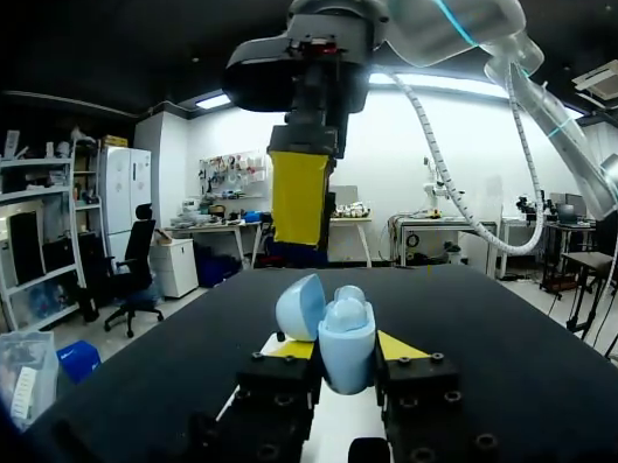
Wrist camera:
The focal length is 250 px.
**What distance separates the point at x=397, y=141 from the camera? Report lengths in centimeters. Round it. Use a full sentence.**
The camera sees the point at x=397, y=141 at a depth of 288 cm.

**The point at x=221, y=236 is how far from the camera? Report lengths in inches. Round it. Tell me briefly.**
The point at x=221, y=236 is at a depth of 129 in.

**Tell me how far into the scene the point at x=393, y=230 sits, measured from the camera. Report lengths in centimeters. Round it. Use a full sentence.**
The point at x=393, y=230 has a depth from the camera of 256 cm.

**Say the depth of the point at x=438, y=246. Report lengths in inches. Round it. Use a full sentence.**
The distance from the camera to the point at x=438, y=246 is 111 in.

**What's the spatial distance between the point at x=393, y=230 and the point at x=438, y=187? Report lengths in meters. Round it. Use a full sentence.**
The vector from the point at x=393, y=230 to the point at x=438, y=187 has a length of 0.70 m.

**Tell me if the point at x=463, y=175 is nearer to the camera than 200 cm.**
No.

